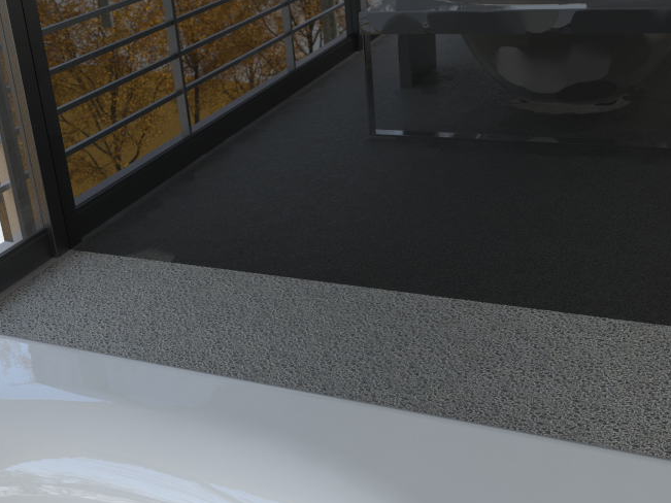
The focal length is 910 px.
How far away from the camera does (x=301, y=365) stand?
7.07 feet

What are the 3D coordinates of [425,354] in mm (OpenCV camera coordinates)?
(206, 236, 2165)

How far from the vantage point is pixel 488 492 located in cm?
97

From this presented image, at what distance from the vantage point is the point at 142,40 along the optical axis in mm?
2416

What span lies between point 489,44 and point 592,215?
462 mm

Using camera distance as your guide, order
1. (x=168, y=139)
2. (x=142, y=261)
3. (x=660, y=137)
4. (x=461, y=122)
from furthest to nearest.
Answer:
(x=142, y=261) > (x=168, y=139) > (x=461, y=122) > (x=660, y=137)

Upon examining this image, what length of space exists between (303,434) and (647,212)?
130 centimetres

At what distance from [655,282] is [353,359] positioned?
71cm

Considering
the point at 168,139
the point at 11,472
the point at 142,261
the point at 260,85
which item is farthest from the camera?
the point at 142,261

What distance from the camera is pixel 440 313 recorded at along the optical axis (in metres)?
2.33

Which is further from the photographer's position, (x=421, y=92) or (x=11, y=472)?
(x=421, y=92)

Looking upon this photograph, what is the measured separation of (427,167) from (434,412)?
2.04ft

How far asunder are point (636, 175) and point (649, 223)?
12 cm

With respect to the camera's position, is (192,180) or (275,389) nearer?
(275,389)

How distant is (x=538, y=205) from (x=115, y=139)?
1.20 meters

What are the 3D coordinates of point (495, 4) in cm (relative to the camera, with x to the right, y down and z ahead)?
(35, -55, 203)

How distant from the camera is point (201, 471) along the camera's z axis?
107 centimetres

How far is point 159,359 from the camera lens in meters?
2.22

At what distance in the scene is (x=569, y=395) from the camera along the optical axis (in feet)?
6.51

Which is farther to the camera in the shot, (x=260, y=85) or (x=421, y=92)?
(x=260, y=85)

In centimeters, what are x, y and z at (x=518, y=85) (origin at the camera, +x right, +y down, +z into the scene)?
(41, -38, 209)

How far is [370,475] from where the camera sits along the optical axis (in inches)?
39.6

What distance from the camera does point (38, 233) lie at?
273 centimetres
